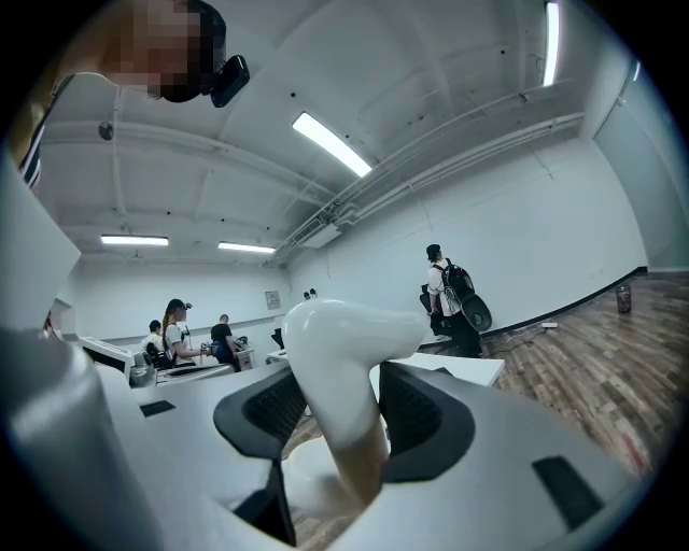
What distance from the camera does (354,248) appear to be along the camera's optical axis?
12.056 ft

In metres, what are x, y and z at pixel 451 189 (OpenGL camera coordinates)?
(1.942, 1.632, -2.393)

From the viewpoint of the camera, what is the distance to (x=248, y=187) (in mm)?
2336

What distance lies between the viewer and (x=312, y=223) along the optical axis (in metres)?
3.198

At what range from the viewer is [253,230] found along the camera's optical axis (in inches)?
134.80

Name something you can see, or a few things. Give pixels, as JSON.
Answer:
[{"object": "soap dish", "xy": [340, 348]}]

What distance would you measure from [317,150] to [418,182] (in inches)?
69.22

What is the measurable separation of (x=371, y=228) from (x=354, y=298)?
1614mm

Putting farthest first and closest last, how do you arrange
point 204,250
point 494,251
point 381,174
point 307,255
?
point 307,255, point 204,250, point 381,174, point 494,251

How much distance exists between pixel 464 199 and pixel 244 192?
3.859m

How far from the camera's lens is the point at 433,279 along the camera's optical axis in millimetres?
1900

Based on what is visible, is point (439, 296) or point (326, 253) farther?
point (326, 253)

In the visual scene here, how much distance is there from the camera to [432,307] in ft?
6.757

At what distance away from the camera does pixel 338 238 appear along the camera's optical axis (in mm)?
3960

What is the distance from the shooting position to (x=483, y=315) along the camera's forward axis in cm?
149.6

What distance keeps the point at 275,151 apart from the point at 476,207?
338.0 cm

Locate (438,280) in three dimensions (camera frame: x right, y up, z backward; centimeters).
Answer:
(117.1, -0.5, -184.3)

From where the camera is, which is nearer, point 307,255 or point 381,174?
point 381,174
